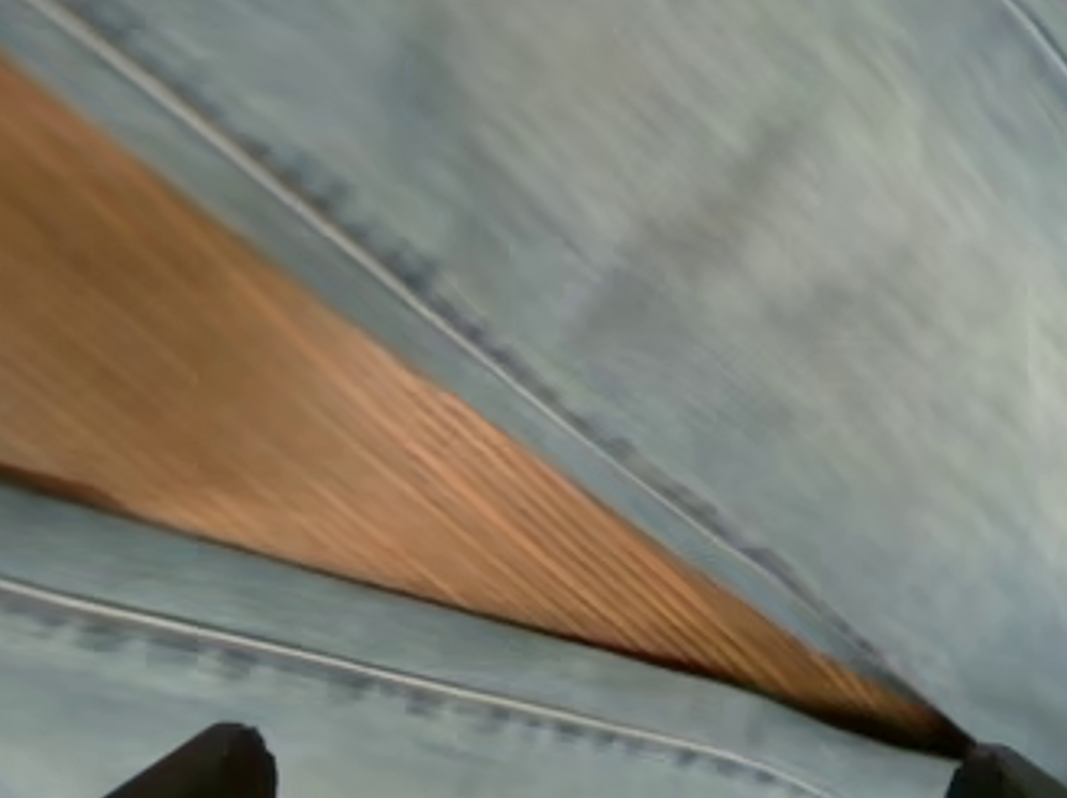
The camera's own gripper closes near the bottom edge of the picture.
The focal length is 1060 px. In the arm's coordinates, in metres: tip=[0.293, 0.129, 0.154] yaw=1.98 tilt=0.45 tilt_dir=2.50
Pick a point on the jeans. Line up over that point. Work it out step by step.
Jeans: at (647, 95)
Spot straight below the gripper: (336, 399)
Offset right in the picture ~ 0.077 m
Offset up in the picture ~ 0.069 m
Picture right, in the arm's axes = (cos(yaw), sin(yaw)) = (cos(1.98), sin(1.98)) = (-0.398, 0.917)
Picture up, in the arm's axes = (-sin(yaw), cos(yaw)) = (-0.917, -0.398)
Move = offset right * picture right + offset up * picture up = 0.077 * (-0.398, 0.917) + 0.069 * (-0.917, -0.398) = (-0.094, 0.043) m
Target = tip + move = (0.293, 0.129) + (-0.094, 0.043) = (0.199, 0.172) m
Length of the move = sqrt((-0.094)**2 + 0.043**2) = 0.103 m
Lined up before the move (within 0.02 m)? 0.103 >= 0.02, so no
